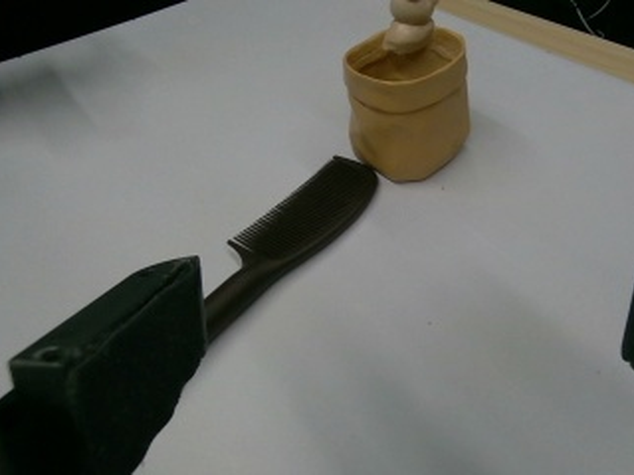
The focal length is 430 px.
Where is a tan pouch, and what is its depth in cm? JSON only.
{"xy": [407, 90], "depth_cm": 24.2}
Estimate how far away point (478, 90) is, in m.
0.361
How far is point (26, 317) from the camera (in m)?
0.254
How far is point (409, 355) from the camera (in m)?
0.218
